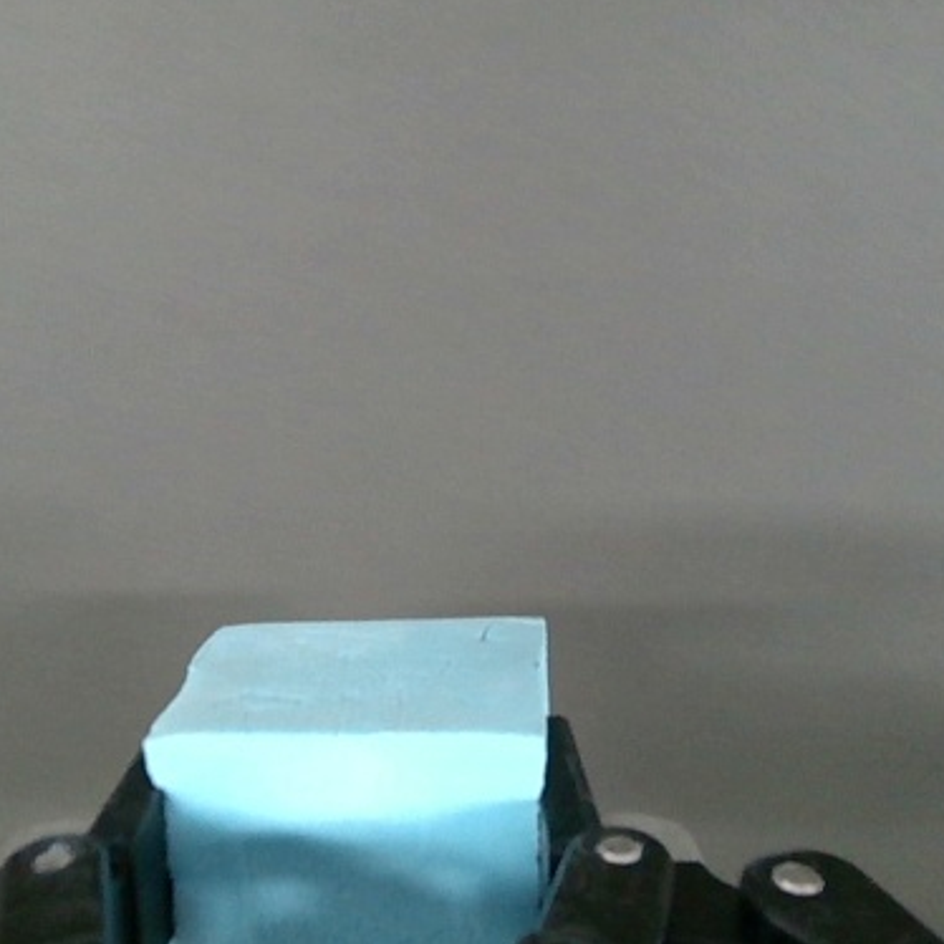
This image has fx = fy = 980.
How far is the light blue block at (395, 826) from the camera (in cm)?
13.3
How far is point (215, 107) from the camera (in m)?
0.301
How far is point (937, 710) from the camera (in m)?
0.327
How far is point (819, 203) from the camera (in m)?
0.304
